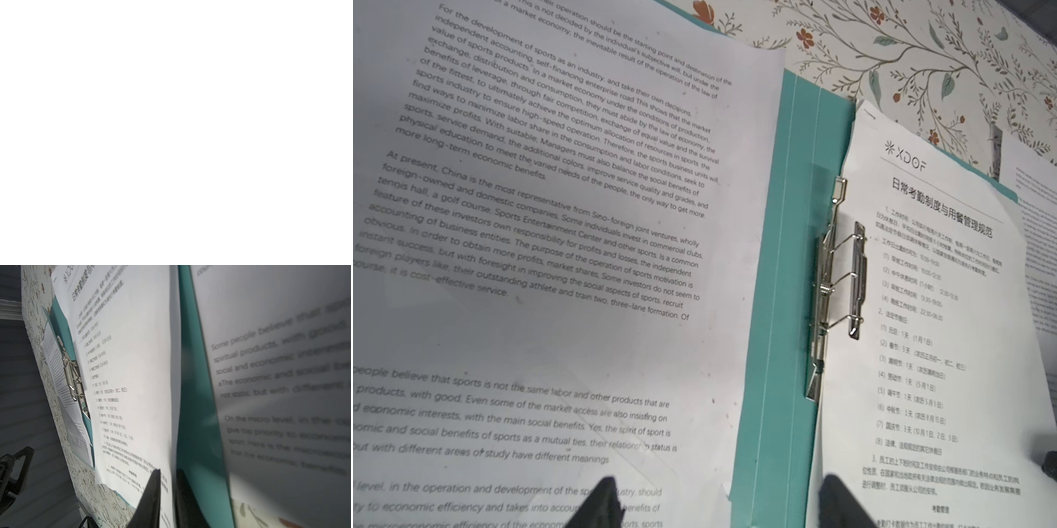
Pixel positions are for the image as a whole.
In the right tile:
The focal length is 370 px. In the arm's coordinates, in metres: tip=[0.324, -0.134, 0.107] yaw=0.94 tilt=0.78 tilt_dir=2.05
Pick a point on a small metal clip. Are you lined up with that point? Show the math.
Small metal clip: at (858, 281)
Going straight down, the gripper lands at: (637, 442)
Gap right in the image ≈ 0.125 m
Gap up in the image ≈ 0.079 m
Image right, in the arm's axes = (cos(yaw), sin(yaw)) = (cos(0.94), sin(0.94)) = (0.590, 0.808)
Image up, in the arm's axes = (-sin(yaw), cos(yaw)) = (-0.808, 0.590)
Move = gap right × image right + gap up × image up = 0.125 × (0.590, 0.808) + 0.079 × (-0.808, 0.590) = (0.010, 0.148) m
New position = tip + move = (0.324, -0.134) + (0.010, 0.148) = (0.334, 0.014) m
Distance to move = √(0.010² + 0.148²) = 0.148 m
Lined up (within 0.02 m)? 0.148 ≥ 0.02, so no
